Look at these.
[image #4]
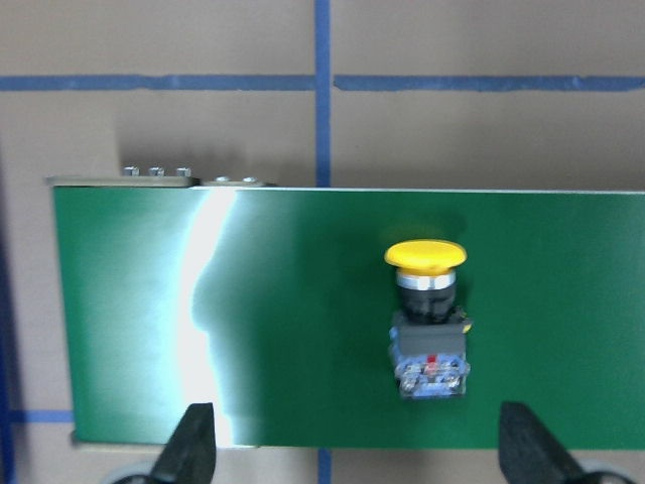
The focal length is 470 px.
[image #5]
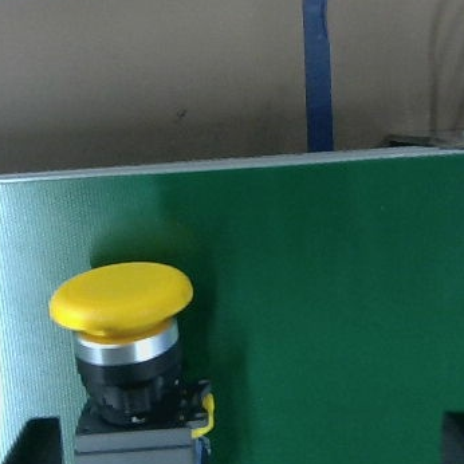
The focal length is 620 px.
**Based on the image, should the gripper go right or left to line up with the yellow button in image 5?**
left

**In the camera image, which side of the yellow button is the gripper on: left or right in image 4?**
left

